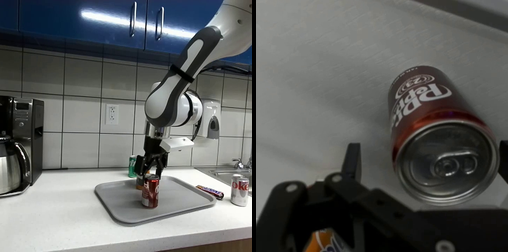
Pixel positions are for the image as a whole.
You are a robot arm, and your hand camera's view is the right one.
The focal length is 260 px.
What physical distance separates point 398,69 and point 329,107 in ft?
0.231

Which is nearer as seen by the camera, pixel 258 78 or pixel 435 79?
pixel 435 79

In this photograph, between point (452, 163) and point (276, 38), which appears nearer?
point (452, 163)

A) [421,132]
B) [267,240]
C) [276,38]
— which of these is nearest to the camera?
[267,240]

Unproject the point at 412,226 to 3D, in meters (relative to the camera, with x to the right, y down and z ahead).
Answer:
(0.009, 0.030, 0.078)

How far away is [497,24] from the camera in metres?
0.196

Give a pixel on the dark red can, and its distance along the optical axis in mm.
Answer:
(447,160), 133 mm

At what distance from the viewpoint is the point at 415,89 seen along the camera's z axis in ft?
0.546

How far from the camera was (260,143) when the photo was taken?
249mm

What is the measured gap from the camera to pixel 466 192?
0.143 meters

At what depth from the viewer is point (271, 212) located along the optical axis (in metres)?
0.092

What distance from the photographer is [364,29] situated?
201 millimetres

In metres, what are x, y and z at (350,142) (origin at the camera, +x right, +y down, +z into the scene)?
(-0.031, 0.016, 0.248)

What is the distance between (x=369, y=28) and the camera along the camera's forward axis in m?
0.201

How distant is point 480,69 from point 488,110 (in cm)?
4.1

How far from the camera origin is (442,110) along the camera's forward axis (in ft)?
0.429

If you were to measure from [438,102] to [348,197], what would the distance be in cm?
7.2

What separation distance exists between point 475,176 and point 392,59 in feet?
0.390
